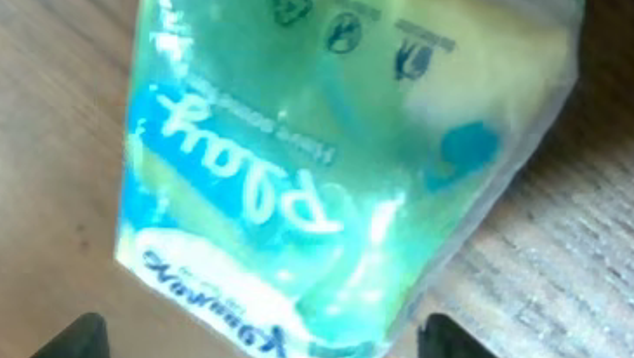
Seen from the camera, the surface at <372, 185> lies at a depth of 67 mm.
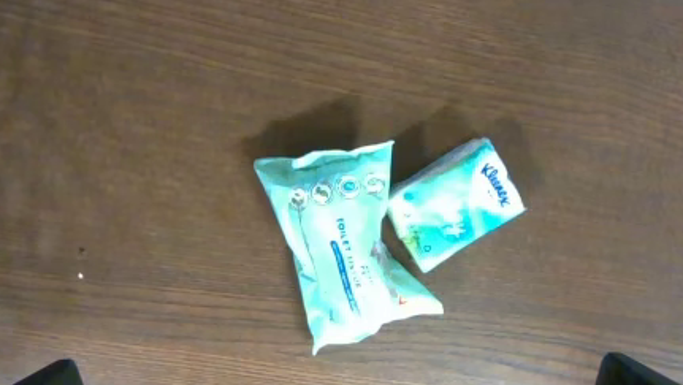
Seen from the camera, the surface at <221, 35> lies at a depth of 318 mm.
